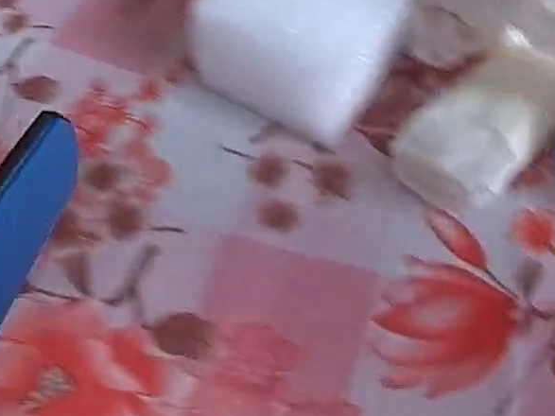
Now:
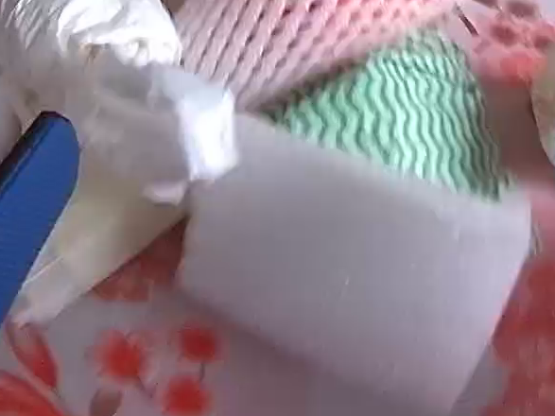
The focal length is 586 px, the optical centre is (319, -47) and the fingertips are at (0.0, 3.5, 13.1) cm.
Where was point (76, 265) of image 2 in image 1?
[516, 150]
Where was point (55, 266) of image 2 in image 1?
[505, 151]
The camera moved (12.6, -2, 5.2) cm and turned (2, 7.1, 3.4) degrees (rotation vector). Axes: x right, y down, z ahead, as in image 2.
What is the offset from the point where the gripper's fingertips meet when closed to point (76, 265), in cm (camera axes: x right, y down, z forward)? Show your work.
Match in image 1: (516, 150)
Lens distortion: too large to triangulate
Depth: about 14.9 cm
Right of the camera: about -7.4 cm
Down from the camera: about 9.5 cm
From the fingertips = (right, down, depth) - fingertips = (-7.4, 9.5, 14.9) - (0.0, 3.5, 13.1) = (-7.4, 6.0, 1.8) cm
Would closing now pinch that exact spot? no
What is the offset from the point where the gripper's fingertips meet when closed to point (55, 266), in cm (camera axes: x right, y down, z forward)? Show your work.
Match in image 1: (505, 151)
Lens distortion: too large to triangulate
Depth: about 14.5 cm
Right of the camera: about -8.0 cm
Down from the camera: about 9.4 cm
From the fingertips = (right, down, depth) - fingertips = (-8.0, 9.4, 14.5) - (0.0, 3.5, 13.1) = (-8.0, 5.9, 1.4) cm
Would closing now pinch that exact spot? no
